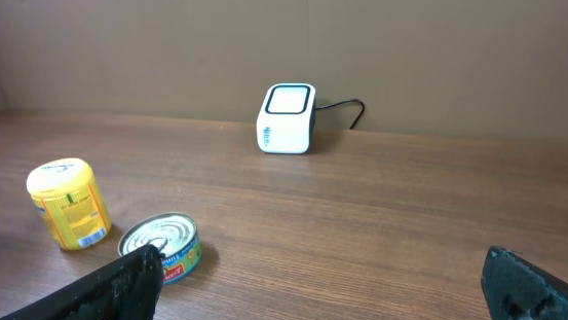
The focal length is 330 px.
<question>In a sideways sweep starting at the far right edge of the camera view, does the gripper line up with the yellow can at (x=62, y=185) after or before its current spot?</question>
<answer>After.</answer>
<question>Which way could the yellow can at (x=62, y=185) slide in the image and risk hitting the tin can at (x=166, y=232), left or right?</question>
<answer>Right.</answer>
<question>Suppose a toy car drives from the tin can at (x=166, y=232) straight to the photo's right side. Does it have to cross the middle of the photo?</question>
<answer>Yes.</answer>
